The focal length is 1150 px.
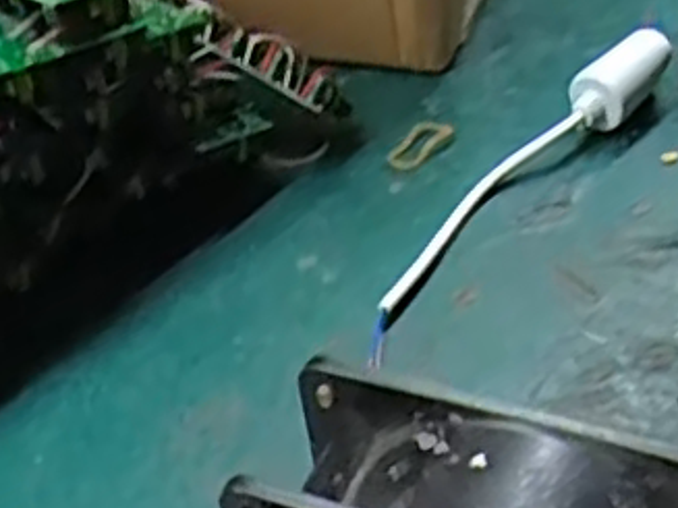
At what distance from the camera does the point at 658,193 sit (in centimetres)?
46.7

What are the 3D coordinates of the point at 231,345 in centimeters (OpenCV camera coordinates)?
(-3.9, 3.4, 42.7)

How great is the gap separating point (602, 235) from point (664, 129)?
79 mm

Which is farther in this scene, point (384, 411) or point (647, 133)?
point (647, 133)

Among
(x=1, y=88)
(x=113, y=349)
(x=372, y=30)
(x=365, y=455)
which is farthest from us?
(x=372, y=30)

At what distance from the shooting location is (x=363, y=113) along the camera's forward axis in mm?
532

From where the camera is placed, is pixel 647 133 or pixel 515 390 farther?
pixel 647 133

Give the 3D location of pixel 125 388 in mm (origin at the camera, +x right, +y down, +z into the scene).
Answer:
(-75, 48, 415)

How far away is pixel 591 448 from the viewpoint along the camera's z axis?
22.2 centimetres

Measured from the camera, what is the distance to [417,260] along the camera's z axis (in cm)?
44.3

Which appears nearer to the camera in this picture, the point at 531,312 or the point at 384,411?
the point at 384,411

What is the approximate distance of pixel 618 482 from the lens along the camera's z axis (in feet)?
0.71

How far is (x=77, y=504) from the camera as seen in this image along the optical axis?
14.75 inches

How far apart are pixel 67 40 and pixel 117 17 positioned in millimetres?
23

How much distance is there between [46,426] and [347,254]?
0.13 metres

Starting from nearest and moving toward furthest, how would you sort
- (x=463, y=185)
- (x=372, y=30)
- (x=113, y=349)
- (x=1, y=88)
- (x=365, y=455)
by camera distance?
(x=365, y=455), (x=1, y=88), (x=113, y=349), (x=463, y=185), (x=372, y=30)

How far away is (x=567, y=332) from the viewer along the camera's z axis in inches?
16.24

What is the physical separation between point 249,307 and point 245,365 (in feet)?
0.11

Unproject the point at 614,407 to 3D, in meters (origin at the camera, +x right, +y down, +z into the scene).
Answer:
(0.094, 0.053, 0.386)

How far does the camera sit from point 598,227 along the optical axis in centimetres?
45.3

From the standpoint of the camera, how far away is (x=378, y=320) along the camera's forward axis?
0.42 metres

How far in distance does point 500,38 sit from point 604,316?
0.20 meters
